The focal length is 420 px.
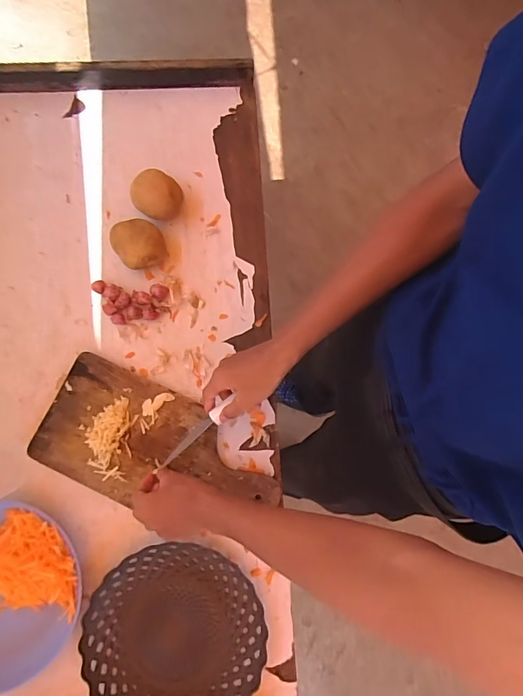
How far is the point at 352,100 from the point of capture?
1670 millimetres

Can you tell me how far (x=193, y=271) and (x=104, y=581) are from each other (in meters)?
0.451

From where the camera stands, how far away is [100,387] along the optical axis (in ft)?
1.972

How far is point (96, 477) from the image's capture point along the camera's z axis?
581 millimetres

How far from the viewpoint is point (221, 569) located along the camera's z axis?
0.583m

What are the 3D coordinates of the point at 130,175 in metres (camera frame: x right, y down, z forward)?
(-0.213, -0.281, 0.672)

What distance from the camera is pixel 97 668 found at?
550 millimetres

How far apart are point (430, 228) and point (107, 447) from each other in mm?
486

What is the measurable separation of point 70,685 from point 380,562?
0.521 m

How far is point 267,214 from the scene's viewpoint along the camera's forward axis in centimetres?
144.2

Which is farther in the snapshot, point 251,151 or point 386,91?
point 386,91

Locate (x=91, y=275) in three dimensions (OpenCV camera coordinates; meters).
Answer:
(-0.260, -0.112, 0.635)

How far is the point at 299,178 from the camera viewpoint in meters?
1.569

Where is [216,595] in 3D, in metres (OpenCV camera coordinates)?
(-0.063, 0.337, 0.584)

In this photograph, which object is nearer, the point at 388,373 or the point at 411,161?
the point at 388,373

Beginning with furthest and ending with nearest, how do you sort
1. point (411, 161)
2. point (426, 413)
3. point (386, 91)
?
point (386, 91), point (411, 161), point (426, 413)

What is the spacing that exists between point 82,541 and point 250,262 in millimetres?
467

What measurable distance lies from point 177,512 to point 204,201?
46.2 centimetres

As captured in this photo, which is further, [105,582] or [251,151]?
[251,151]

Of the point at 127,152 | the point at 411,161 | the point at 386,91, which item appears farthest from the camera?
the point at 386,91

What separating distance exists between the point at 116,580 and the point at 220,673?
0.184 m

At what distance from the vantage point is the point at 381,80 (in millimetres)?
1696

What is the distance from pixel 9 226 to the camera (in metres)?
0.645
